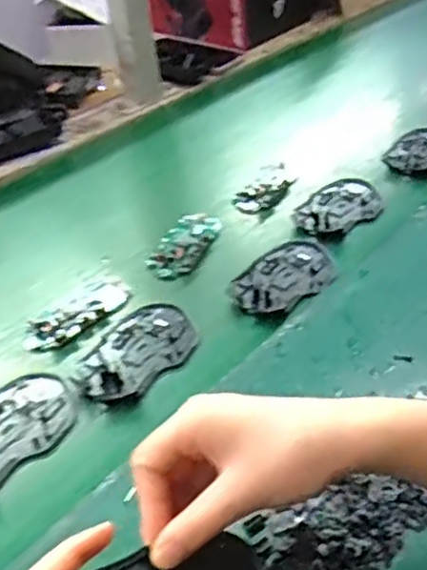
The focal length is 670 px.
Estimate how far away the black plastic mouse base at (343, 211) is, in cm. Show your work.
Opposite edges: (296, 229), (376, 189)
Physical size ≈ 9.5 cm
Apparent size = √((376 − 296)² + (229 − 189)²) = 89 px
Depth = focal length × physical size ÷ apparent size = 670 × 9.5 ÷ 89 = 71.5 cm
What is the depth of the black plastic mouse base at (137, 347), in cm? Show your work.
Opposite edges: (82, 394), (187, 315)
Physical size ≈ 10.7 cm
Apparent size = √((187 − 82)² + (394 − 315)²) = 131 px
Depth = focal length × physical size ÷ apparent size = 670 × 10.7 ÷ 131 = 54.7 cm
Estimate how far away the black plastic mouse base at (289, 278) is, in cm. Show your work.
Opposite edges: (238, 308), (327, 250)
Physical size ≈ 9.9 cm
Apparent size = √((327 − 238)² + (308 − 250)²) = 106 px
Depth = focal length × physical size ÷ apparent size = 670 × 9.9 ÷ 106 = 62.6 cm
